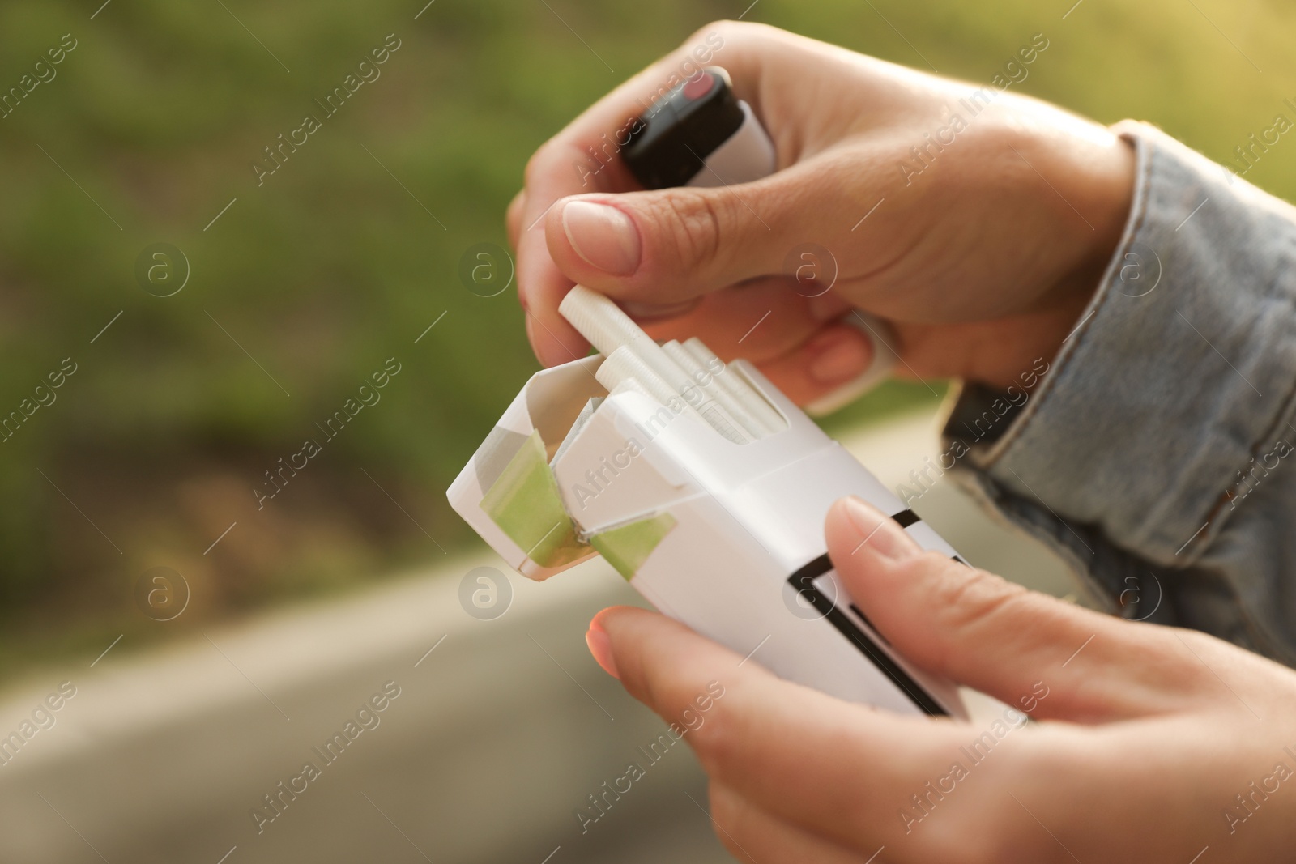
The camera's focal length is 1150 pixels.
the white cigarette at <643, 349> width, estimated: 0.01 m
